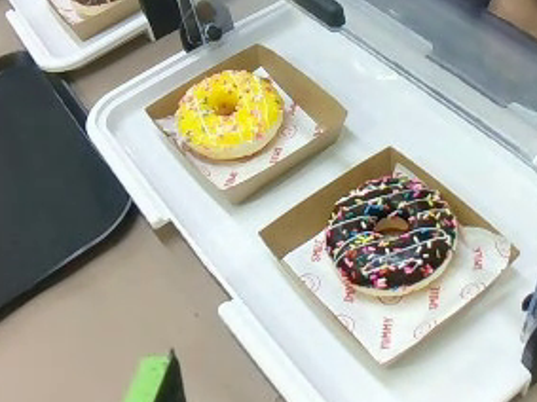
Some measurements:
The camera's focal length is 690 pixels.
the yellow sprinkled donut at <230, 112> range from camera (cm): 58
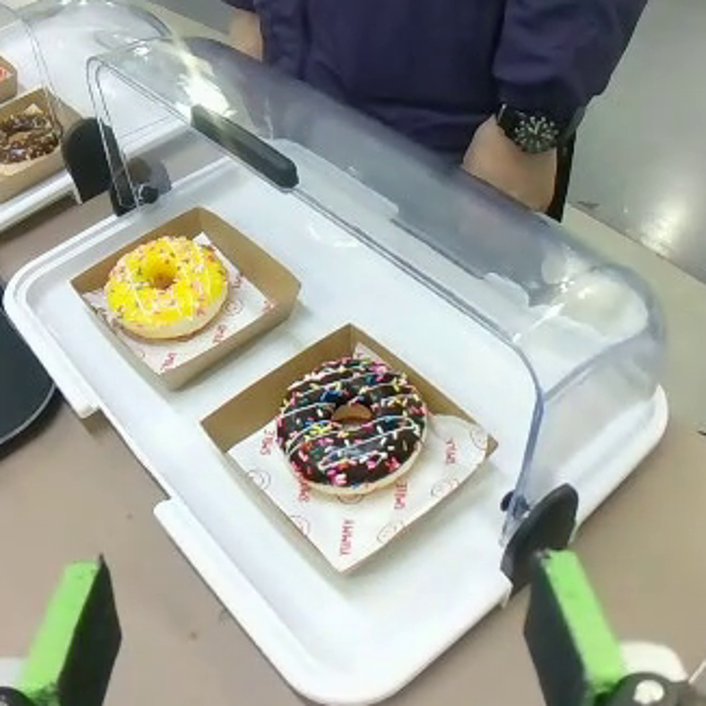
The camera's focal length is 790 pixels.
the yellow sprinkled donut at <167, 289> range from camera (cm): 58
